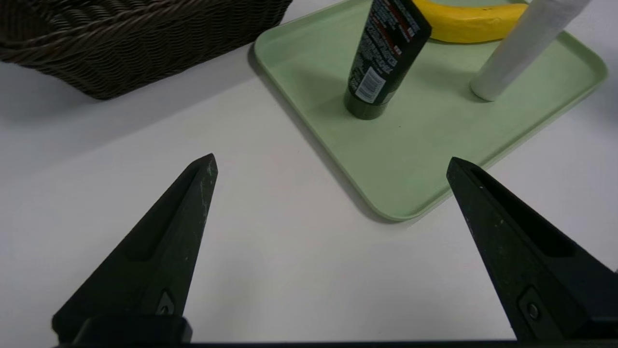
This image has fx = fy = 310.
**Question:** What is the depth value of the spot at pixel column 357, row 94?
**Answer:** 30.8 centimetres

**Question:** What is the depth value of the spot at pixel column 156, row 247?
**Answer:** 7.7 centimetres

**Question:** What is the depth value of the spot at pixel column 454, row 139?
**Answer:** 33.2 centimetres

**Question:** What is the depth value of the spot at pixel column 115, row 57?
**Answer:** 27.0 centimetres

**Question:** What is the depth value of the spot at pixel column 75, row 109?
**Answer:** 31.6 centimetres

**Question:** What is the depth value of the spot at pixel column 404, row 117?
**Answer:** 34.0 centimetres

